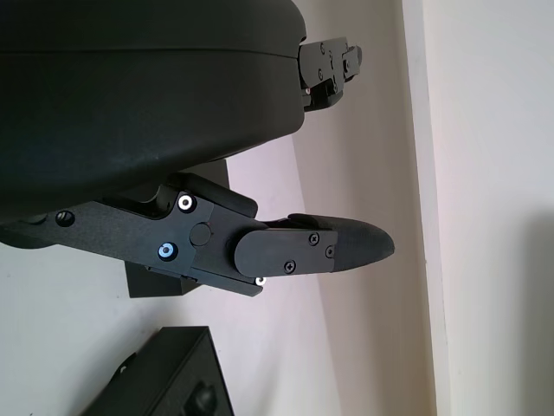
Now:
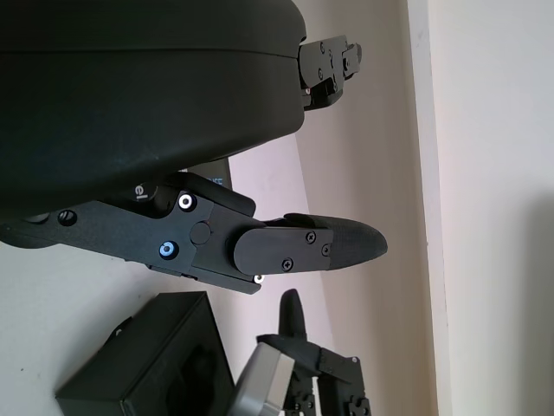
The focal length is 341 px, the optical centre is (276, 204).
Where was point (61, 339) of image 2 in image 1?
[68, 382]
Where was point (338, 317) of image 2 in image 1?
[338, 334]
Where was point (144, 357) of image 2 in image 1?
[149, 398]
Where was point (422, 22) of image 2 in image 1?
[418, 47]
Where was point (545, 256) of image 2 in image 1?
[543, 274]
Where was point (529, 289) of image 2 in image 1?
[528, 308]
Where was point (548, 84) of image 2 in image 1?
[541, 108]
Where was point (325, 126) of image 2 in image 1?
[324, 147]
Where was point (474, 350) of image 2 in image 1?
[475, 368]
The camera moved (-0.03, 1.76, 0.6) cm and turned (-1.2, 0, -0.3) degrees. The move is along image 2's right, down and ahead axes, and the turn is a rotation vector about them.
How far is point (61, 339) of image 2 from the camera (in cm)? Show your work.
In image 1: (68, 382)
Lens distortion: small
With the camera's turn undone = (68, 382) rotated by (1.2, 0, 0.3) degrees = (69, 372)
Disparity in y = 372 − 339 = 33 px
Pixels from centre = 372 − 204 = 168 px
Depth = (focal length × move down − pixels from centre × move ahead) / disparity = (341 × 1.76 − 168 × 0.6) / 33 = (600.16 − 100.8) / 33 = 499.36 / 33 = 15.1 cm
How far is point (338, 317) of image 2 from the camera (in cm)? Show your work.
In image 1: (338, 334)
Lens distortion: small
With the camera's turn undone = (338, 334) rotated by (1.2, 0, 0.3) degrees = (337, 326)
Disparity in y = 326 − 317 = 9 px, too small to triangulate
Depth ≈ 58.4 cm
